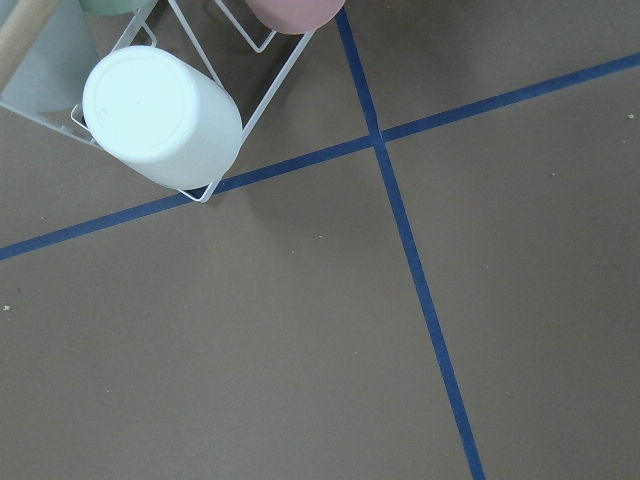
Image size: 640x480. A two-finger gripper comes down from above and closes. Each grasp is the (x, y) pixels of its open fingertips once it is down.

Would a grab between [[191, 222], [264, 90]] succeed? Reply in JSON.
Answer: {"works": false, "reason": "slips"}

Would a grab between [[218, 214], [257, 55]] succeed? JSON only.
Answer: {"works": false, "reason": "slips"}

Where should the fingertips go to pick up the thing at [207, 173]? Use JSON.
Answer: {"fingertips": [[125, 183], [207, 55]]}

